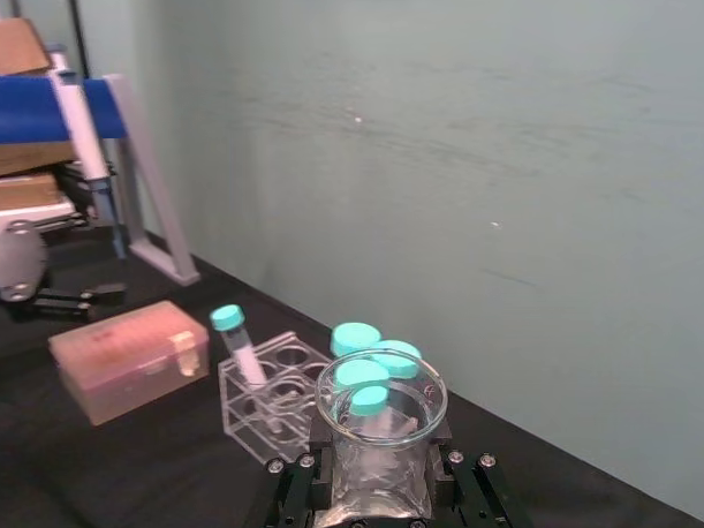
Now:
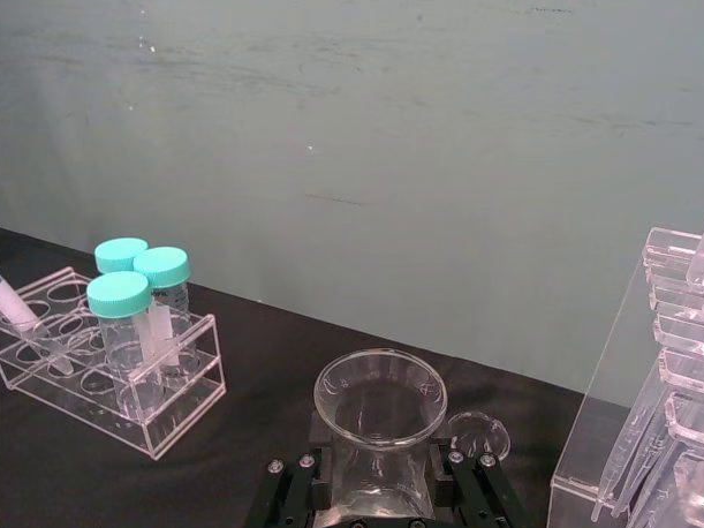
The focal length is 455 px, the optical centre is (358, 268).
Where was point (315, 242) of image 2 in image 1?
[482, 317]
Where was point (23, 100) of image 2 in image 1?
[240, 153]
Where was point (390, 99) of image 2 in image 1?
[594, 188]
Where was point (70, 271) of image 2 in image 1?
[292, 335]
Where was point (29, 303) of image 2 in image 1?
[261, 364]
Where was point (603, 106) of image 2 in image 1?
out of view
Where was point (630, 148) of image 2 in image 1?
out of view
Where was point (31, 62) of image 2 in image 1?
[254, 124]
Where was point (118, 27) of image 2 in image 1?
[331, 99]
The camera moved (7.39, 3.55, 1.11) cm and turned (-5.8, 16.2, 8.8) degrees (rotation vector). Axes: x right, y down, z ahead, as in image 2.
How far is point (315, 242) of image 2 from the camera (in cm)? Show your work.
In image 1: (482, 317)
Lens distortion: small
Without the rotation = (482, 317) rotated by (5.8, -16.2, -8.8) degrees = (353, 261)
Disparity in x = 353 − 315 = 38 px
Pixels from centre = 353 − 358 = -5 px
Depth = (focal length × move right − pixels from centre × move ahead) / disparity = (455 × 7.39 − (-5) × 1.11) / 38 = (3362.45 − (-5.55)) / 38 = 3368 / 38 = 88.6 cm
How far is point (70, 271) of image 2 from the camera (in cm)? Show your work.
In image 1: (292, 335)
Lens distortion: small
Without the rotation = (292, 335) rotated by (5.8, -16.2, -8.8) degrees = (162, 312)
Disparity in x = 162 − 70 = 92 px
Pixels from centre = 162 − 358 = -196 px
Depth = (focal length × move right − pixels from centre × move ahead) / disparity = (455 × 7.39 − (-196) × 1.11) / 92 = (3362.45 − (-217.56)) / 92 = 3580.01 / 92 = 38.9 cm
